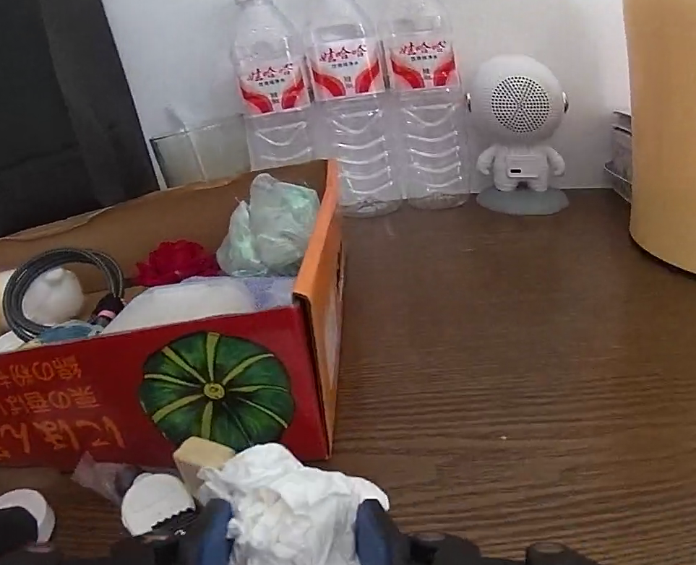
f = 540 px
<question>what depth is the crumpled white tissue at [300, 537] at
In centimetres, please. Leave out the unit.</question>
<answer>12.1</answer>
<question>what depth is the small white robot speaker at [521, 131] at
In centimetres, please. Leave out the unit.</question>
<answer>41.6</answer>
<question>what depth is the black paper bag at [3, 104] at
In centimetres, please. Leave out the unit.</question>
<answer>37.6</answer>
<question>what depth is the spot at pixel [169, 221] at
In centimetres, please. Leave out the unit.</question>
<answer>38.8</answer>
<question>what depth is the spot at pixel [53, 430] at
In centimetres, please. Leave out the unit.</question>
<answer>19.8</answer>
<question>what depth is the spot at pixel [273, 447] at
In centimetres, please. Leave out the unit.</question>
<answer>15.0</answer>
